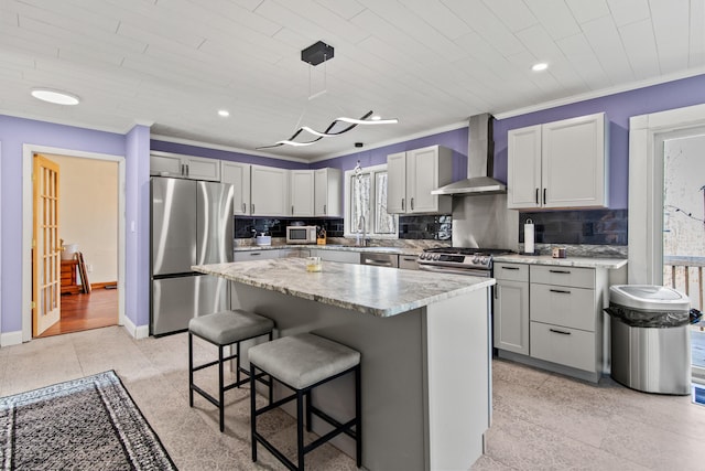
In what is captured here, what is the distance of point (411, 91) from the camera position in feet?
10.5

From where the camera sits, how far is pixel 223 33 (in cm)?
224

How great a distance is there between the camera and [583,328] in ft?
9.04

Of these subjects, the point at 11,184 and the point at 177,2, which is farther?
the point at 11,184

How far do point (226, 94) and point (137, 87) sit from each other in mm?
725

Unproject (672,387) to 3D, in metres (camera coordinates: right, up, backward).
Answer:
(2.26, -1.07, -2.50)

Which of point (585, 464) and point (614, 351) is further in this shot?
point (614, 351)

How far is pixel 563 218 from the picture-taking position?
3.42 m

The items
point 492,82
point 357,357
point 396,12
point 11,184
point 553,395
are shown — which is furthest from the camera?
point 11,184

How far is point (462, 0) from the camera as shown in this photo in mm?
1938

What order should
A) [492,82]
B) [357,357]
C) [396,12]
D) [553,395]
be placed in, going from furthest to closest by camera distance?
[492,82] → [553,395] → [396,12] → [357,357]

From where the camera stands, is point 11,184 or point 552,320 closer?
point 552,320

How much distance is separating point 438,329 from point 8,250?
175 inches

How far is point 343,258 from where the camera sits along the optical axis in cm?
476

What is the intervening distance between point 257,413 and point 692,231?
361 centimetres

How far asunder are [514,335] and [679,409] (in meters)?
1.10

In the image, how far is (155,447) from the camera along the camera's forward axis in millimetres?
1943

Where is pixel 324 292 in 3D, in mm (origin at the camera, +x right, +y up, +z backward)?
(-128, -260, -1607)

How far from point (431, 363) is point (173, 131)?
431 centimetres

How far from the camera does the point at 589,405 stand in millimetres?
2389

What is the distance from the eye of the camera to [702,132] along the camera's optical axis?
2.79 meters

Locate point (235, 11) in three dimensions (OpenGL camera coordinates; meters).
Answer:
(-0.67, 1.28, -2.02)

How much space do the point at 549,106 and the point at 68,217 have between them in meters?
7.88
